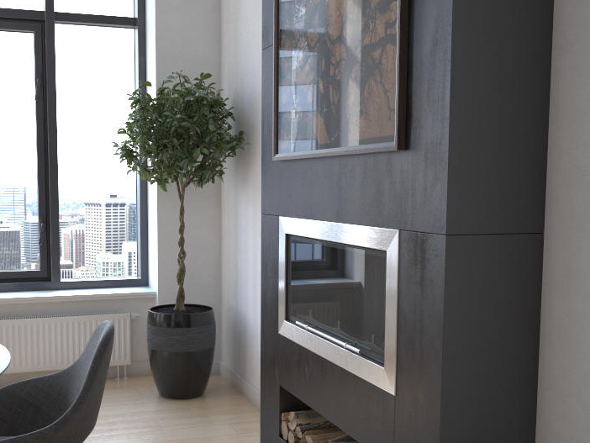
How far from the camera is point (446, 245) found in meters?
2.04

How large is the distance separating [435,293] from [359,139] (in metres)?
0.63

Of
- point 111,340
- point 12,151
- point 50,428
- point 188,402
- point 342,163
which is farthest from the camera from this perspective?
point 12,151

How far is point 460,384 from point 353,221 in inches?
27.7

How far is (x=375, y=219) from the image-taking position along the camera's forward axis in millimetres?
2405

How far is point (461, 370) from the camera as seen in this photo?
2.08 m

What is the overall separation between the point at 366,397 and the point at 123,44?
370 cm

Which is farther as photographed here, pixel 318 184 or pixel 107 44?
pixel 107 44

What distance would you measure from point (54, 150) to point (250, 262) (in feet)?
5.38

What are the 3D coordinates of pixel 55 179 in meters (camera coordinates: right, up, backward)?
(-1.65, 0.29, -5.06)

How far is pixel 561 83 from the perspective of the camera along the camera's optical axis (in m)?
2.10

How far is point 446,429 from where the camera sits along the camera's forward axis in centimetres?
207

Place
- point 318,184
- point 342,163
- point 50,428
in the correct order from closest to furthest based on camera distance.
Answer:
point 50,428, point 342,163, point 318,184

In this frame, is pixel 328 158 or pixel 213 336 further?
pixel 213 336

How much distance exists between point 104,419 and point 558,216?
295 cm

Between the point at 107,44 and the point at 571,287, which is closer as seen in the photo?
the point at 571,287

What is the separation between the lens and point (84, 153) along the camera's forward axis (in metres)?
5.25

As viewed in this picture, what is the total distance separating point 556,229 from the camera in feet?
6.91

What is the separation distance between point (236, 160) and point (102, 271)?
4.48ft

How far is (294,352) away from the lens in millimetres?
3058

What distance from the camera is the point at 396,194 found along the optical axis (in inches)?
89.7

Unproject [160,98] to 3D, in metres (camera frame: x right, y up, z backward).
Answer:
(-0.82, 0.74, -4.53)

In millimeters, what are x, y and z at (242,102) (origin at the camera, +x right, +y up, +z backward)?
(-330, 744, -4688)
